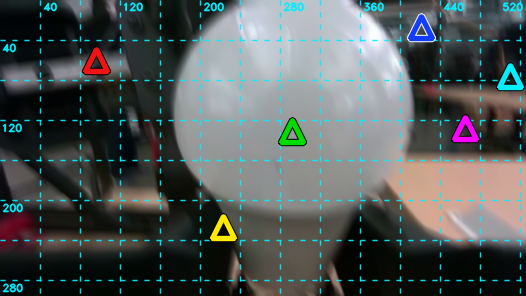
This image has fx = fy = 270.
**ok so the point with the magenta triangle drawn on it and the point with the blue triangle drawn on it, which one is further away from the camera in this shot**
point with the blue triangle drawn on it

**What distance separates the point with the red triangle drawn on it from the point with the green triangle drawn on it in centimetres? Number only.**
10.9

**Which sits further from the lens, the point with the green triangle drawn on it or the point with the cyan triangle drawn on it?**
point with the cyan triangle drawn on it

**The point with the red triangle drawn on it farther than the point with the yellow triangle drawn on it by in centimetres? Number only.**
4.5

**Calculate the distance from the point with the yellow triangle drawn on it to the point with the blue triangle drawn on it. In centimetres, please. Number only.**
533.5

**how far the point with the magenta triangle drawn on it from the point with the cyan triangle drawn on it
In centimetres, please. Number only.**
69.6

